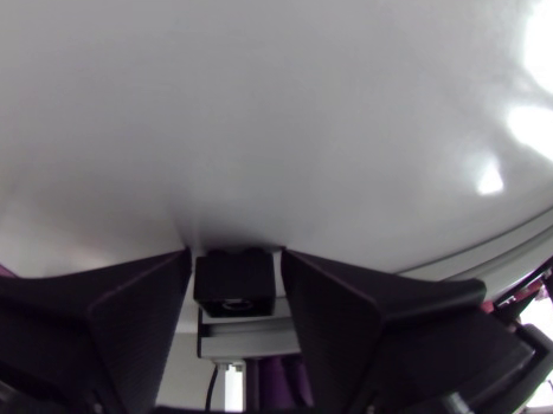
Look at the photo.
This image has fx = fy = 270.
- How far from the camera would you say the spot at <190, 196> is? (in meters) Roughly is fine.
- 0.08 meters
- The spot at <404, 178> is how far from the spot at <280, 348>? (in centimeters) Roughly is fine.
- 13 centimeters
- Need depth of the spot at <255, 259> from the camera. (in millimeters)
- 109 millimeters
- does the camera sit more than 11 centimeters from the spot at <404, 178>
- No
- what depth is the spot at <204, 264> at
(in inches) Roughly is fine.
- 4 inches
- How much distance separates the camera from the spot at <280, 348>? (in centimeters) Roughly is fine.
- 16 centimeters
